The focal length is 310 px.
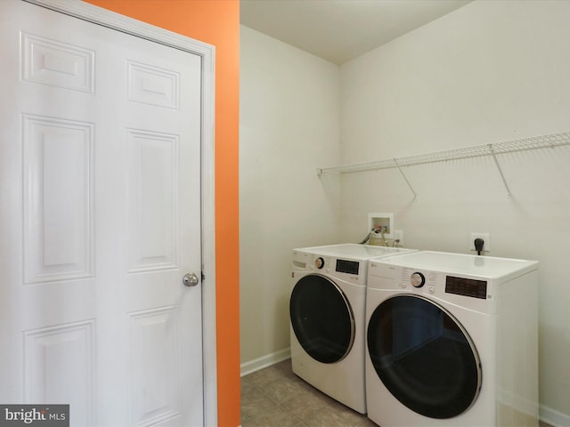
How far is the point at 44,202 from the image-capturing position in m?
1.11

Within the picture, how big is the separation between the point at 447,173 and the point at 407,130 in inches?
18.1

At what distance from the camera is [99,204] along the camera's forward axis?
121 centimetres

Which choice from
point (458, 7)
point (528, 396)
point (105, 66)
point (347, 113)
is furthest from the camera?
point (347, 113)

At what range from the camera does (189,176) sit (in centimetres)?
141

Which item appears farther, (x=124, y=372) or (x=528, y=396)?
(x=528, y=396)

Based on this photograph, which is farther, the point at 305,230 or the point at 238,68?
the point at 305,230

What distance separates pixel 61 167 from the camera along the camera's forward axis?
1.14 metres

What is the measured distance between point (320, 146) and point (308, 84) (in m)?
0.54

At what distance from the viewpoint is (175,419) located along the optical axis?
54.6 inches

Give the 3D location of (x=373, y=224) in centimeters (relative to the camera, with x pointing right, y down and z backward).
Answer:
(75, 9, -260)

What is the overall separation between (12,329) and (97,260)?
331 mm

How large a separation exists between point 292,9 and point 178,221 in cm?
165

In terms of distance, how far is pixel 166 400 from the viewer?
1.36m

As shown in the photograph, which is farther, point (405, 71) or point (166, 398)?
point (405, 71)

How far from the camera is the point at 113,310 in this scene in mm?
1233

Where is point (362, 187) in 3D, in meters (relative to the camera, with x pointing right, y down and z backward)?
(0.68, -0.23, -2.69)

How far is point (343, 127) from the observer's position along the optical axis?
2859 mm

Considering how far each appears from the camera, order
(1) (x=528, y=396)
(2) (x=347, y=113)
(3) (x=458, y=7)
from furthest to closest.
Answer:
(2) (x=347, y=113) → (3) (x=458, y=7) → (1) (x=528, y=396)

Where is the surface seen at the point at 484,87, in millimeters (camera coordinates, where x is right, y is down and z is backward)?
(1264, -800, -1958)

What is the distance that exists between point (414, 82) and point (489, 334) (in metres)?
1.83

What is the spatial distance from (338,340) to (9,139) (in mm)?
1785

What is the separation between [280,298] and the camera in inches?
97.8
